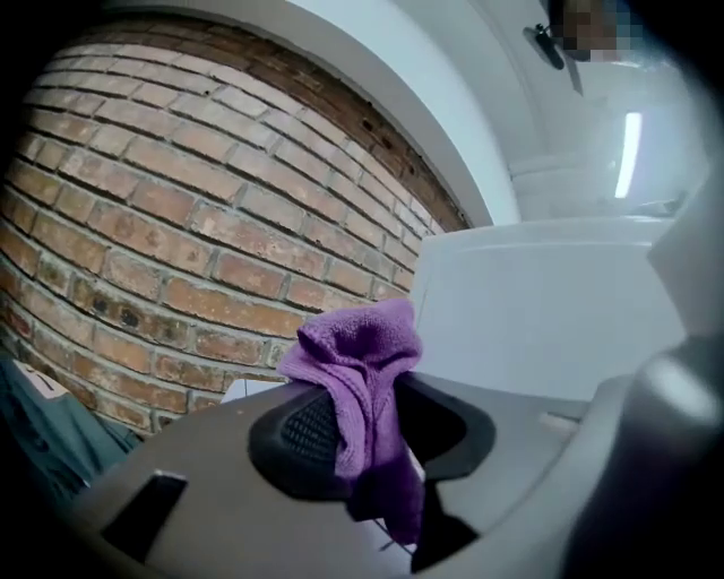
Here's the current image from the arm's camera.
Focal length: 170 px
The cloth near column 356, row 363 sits 80 mm from the camera.
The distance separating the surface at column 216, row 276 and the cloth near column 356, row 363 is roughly 261 mm.
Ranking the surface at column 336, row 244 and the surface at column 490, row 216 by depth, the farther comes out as the surface at column 490, row 216.
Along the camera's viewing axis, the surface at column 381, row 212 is 409 mm out.
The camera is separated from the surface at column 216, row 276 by 211 mm.
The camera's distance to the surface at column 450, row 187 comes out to 549 mm.
